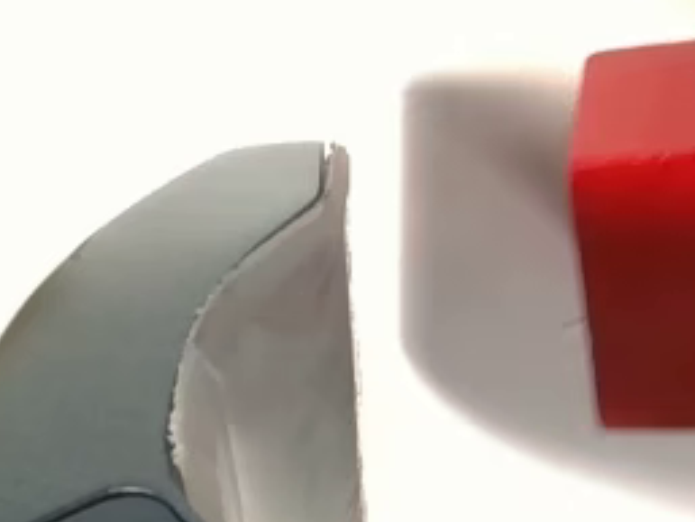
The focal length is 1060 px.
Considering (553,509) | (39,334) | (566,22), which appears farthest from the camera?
(553,509)

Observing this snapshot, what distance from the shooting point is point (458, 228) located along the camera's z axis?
179 millimetres

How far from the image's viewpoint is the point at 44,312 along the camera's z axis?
0.301 feet

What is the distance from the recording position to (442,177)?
17.5cm

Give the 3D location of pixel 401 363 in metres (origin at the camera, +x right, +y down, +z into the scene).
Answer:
(0.010, 0.019, 0.196)

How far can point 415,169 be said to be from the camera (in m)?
0.18

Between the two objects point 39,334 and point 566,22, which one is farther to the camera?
point 566,22

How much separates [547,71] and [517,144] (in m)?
0.01

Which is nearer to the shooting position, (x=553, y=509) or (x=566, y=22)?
(x=566, y=22)

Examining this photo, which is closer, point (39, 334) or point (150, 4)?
point (39, 334)

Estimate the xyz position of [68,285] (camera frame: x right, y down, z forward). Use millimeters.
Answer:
(-25, 2, 94)

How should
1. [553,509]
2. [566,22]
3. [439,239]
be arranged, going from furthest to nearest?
[553,509] > [439,239] > [566,22]

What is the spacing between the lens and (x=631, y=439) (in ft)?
0.63

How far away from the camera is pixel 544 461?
0.20 metres

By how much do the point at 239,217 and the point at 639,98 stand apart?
0.06 metres

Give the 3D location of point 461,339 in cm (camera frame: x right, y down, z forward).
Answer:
(2.0, 1.4, 19.0)

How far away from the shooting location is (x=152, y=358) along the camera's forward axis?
8.5 centimetres

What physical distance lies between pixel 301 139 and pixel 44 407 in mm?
103

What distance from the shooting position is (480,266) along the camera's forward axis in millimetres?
182

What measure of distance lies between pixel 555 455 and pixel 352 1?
92 mm

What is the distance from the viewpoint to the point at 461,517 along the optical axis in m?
0.21

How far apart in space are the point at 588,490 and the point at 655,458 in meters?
0.01

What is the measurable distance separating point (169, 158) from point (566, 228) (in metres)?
0.07
